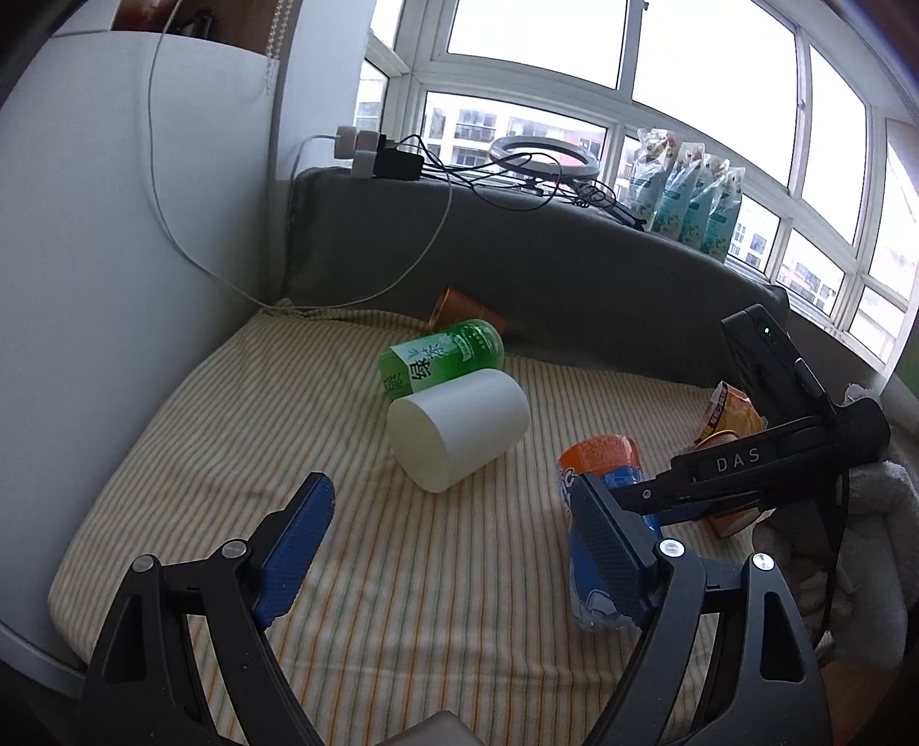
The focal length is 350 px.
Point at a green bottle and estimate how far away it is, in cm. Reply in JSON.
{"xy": [413, 366], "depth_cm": 29.9}
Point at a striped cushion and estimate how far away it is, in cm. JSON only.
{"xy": [429, 604], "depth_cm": 18.3}
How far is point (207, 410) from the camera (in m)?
0.278
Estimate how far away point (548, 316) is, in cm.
47.2
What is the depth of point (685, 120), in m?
0.806
